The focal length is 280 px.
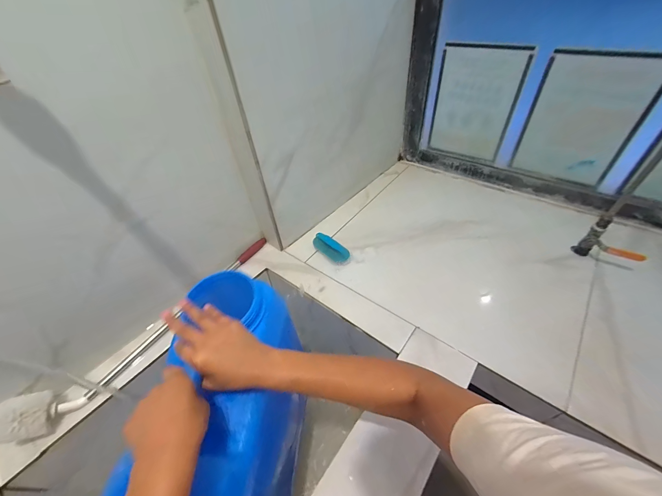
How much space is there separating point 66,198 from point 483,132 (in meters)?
1.015

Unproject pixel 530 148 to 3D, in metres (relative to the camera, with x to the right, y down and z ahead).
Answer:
(0.646, -0.322, 0.905)

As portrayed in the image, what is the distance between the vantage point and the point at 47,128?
0.397 metres

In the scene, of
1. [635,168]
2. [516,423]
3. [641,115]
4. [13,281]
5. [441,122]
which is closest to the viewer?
[516,423]

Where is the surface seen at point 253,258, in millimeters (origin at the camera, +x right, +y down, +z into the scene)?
(-214, 29, 775)

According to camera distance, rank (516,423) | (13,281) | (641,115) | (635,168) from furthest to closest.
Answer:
(635,168)
(641,115)
(13,281)
(516,423)

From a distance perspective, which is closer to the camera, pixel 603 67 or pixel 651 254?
pixel 603 67

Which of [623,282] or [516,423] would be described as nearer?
[516,423]

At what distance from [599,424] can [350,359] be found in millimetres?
440

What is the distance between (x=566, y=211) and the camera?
83.3cm

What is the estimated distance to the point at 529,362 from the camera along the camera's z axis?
0.663 m

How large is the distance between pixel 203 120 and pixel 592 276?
947 millimetres

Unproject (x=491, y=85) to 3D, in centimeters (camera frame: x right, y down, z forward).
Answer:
(43.7, -44.4, 76.1)

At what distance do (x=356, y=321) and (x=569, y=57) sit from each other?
879 mm

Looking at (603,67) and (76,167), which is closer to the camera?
(76,167)

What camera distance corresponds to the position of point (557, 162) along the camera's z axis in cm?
82.9

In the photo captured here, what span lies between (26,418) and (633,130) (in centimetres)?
133.3

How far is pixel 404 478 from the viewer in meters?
0.435

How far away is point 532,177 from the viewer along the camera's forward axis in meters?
0.837

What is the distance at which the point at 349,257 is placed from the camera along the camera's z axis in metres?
0.740

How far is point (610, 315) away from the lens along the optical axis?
2.262ft

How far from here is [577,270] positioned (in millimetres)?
667

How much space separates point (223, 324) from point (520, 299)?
2.281 ft
